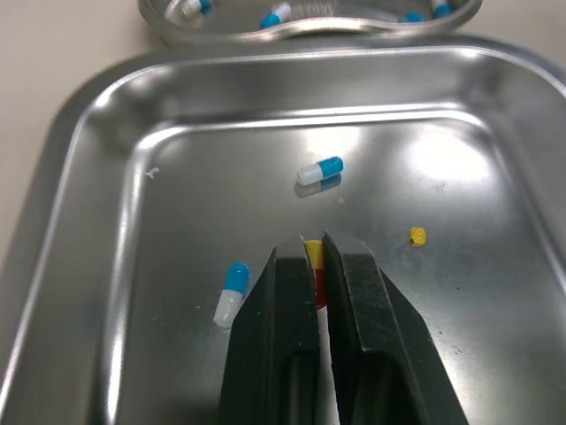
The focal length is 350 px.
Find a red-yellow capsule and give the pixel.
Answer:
(317, 266)

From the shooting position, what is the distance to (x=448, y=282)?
0.394 ft

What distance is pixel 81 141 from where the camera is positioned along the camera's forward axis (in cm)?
12.9

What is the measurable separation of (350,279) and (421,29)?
14.0 centimetres

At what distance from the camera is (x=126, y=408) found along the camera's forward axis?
0.334 ft

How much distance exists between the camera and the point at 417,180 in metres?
0.14

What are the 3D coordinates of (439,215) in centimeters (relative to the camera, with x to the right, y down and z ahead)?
(5.9, 0.0, 13.4)

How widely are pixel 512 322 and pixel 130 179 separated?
149mm

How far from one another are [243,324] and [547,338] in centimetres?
10.3

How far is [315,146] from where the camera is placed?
5.99 inches

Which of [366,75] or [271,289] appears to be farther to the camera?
[366,75]

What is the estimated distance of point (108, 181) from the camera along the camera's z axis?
5.26 inches

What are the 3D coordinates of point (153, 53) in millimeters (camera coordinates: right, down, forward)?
(-57, -71, 149)

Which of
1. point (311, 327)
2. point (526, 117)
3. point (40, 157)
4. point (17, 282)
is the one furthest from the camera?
point (526, 117)

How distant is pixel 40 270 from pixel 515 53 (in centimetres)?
19.8

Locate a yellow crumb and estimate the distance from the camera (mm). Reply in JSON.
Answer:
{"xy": [417, 235], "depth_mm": 128}

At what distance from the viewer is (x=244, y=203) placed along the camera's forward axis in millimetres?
138

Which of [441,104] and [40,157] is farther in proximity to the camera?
[441,104]

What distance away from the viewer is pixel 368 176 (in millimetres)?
144

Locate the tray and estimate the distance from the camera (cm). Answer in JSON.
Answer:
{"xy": [82, 176], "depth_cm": 12.6}
